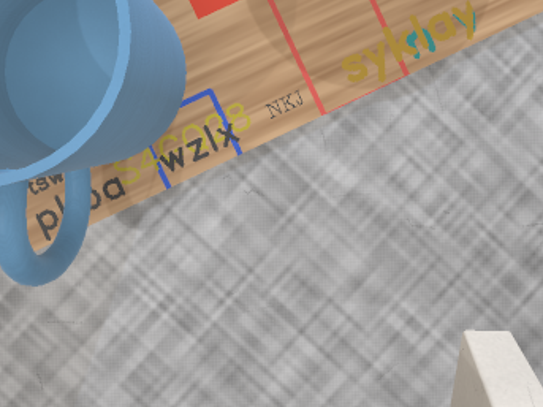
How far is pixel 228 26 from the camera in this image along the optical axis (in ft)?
0.87

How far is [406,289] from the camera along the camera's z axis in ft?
0.93

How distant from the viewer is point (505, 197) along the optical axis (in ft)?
0.91

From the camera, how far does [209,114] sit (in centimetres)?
26.9

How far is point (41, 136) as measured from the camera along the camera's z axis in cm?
26.6
